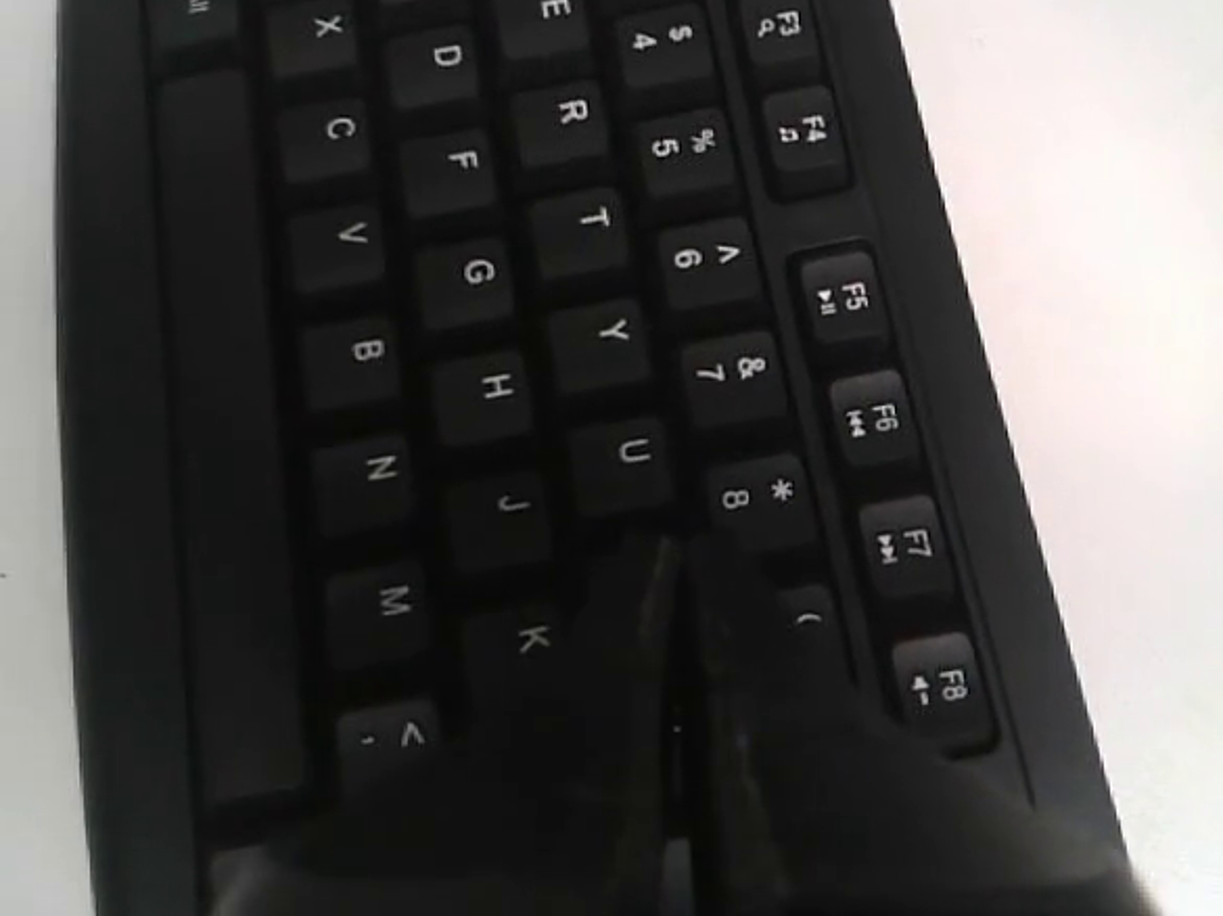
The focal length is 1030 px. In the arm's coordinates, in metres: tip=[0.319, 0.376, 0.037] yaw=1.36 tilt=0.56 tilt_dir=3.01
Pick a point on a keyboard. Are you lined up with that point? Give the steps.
Keyboard: pixel (419, 287)
Where the gripper would land: (682, 647)
Error right in the image ≈ -0.042 m
Error up in the image ≈ 0.053 m
Image right, in the arm's axes = (cos(yaw), sin(yaw)) = (cos(1.36), sin(1.36)) = (0.209, 0.978)
Image up, in the arm's axes = (-sin(yaw), cos(yaw)) = (-0.978, 0.209)
Move = error right * image right + error up * image up = -0.042 * (0.209, 0.978) + 0.053 * (-0.978, 0.209) = (-0.061, -0.030) m
New position = tip + move = (0.319, 0.376) + (-0.061, -0.030) = (0.258, 0.346) m
Distance to move = sqrt((-0.061)^2 + (-0.030)^2) = 0.068 m
Lined up (within 0.02 m)? 0.068 >= 0.02, so no
